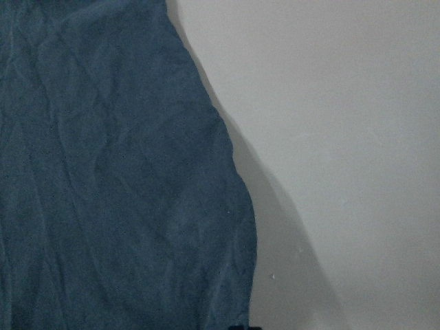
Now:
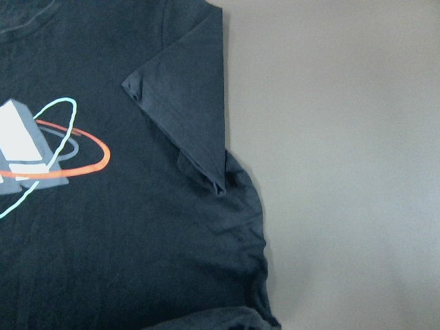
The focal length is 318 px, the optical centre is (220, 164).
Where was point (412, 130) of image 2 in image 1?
out of view
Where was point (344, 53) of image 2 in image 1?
out of view
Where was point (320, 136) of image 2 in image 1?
out of view
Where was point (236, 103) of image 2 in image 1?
out of view
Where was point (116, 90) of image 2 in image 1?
out of view
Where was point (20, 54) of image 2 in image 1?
out of view
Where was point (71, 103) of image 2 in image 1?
out of view
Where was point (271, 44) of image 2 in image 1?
out of view
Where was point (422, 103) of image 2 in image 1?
out of view
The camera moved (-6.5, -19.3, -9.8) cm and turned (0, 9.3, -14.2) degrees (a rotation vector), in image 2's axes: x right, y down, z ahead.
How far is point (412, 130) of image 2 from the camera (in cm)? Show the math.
In image 1: out of view, so can't triangulate
Depth by eye ≈ 39.1 cm
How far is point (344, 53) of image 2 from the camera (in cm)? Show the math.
In image 1: out of view, so can't triangulate
Depth by eye ≈ 42.1 cm
